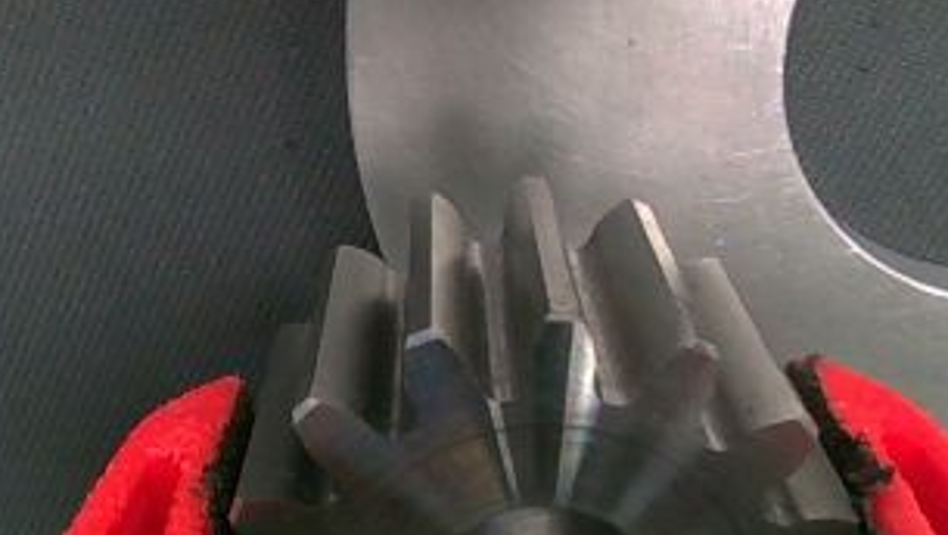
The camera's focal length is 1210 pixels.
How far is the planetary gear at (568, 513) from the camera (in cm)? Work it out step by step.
True span: about 4.0 cm
Endpoints: (234, 513), (853, 513)
Apparent span = 853 - 234 = 619 px
Distance = focal length * true span / apparent span = 1210 * 4.0 / 619 = 7.8 cm
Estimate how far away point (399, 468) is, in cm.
7.7
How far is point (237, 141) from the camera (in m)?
0.124
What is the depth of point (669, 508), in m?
0.077
